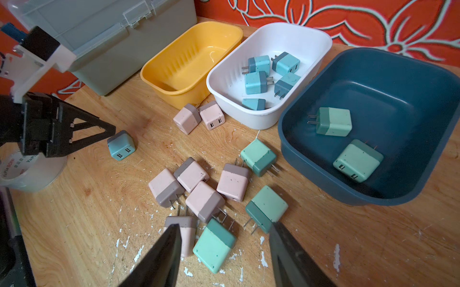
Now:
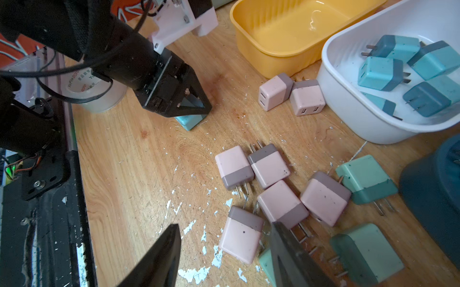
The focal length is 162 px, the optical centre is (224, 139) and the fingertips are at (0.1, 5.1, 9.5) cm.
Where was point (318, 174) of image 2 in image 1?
[225, 166]
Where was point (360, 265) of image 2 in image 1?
[261, 217]
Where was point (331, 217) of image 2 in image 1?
[237, 192]
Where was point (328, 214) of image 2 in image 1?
[235, 191]
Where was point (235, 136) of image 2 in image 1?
[166, 163]
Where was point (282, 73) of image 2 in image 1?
[187, 103]
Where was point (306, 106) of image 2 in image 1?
[211, 121]
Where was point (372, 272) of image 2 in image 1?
[268, 218]
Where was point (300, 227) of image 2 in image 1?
[219, 210]
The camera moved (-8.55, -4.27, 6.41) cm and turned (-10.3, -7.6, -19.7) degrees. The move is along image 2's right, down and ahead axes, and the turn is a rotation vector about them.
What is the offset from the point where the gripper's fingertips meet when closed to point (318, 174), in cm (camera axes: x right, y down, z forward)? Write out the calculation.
In image 1: (225, 166)
Lens distortion: small
With the camera's turn undone = (225, 166) rotated by (10.3, 7.6, 19.7) degrees = (242, 140)
Disparity in x = 242 - 318 = -76 px
Pixels from centre = 242 - 224 = 18 px
Depth = (focal length * move right - pixels from centre * move ahead) / disparity = (162 * (-8.55) - 18 * 6.41) / (-76) = (-1385.1 - 115.38) / (-76) = -1500.48 / (-76) = 19.7 cm
Right of the camera: about 11.4 cm
Down from the camera: about 3.9 cm
From the fingertips = (right, down, depth) - fingertips = (11.4, 3.9, 19.7) - (0.1, 5.1, 9.5) = (11.3, -1.2, 10.2) cm
Between the fingers? no
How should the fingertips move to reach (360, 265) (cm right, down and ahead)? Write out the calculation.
In image 1: (261, 217)
Lens distortion: small
With the camera's turn undone = (261, 217) rotated by (10.3, 7.6, 19.7) degrees = (258, 197)
Disparity in x = 258 - 360 = -102 px
Pixels from centre = 258 - 224 = 34 px
Depth = (focal length * move right - pixels from centre * move ahead) / disparity = (162 * (-8.55) - 34 * 6.41) / (-102) = (-1385.1 - 217.94) / (-102) = -1603.04 / (-102) = 15.7 cm
Right of the camera: about 13.3 cm
Down from the camera: about 11.4 cm
From the fingertips = (right, down, depth) - fingertips = (13.3, 11.4, 15.7) - (0.1, 5.1, 9.5) = (13.2, 6.3, 6.2) cm
Between the fingers? no
